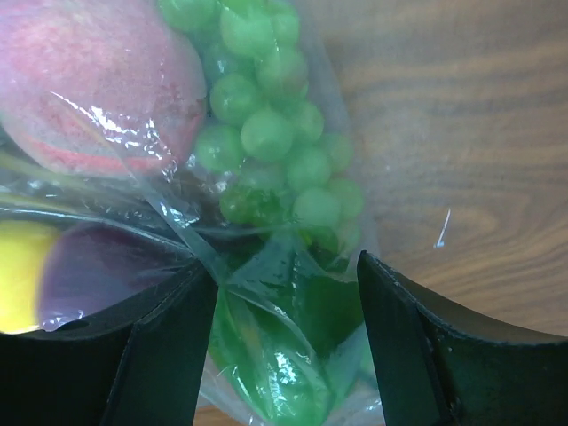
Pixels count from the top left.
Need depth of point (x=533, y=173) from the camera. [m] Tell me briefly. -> 0.184m.
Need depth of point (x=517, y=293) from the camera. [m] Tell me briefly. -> 0.218m.
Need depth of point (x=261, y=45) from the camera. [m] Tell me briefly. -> 0.123m.
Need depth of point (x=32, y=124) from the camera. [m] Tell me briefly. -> 0.124m.
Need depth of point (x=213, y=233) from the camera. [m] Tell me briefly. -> 0.140m.
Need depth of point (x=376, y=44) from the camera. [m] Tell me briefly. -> 0.158m.
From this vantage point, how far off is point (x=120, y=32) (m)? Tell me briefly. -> About 0.121m from the camera.
